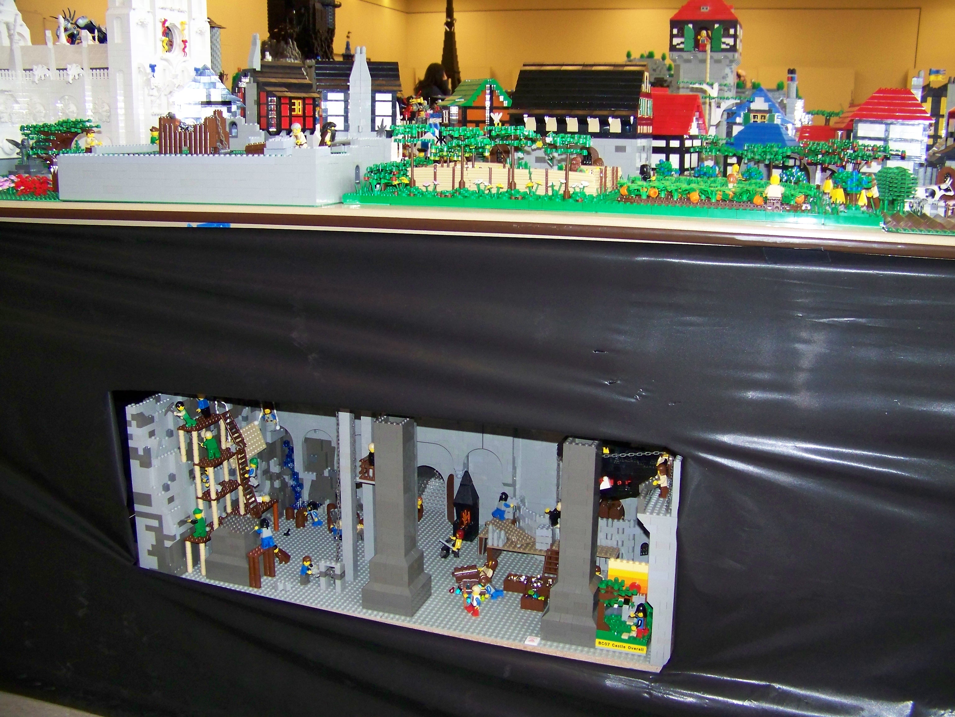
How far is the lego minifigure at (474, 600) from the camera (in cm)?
131.2
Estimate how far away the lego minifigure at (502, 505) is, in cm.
155.2
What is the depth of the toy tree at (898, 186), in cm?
111.3
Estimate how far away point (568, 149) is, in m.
1.12
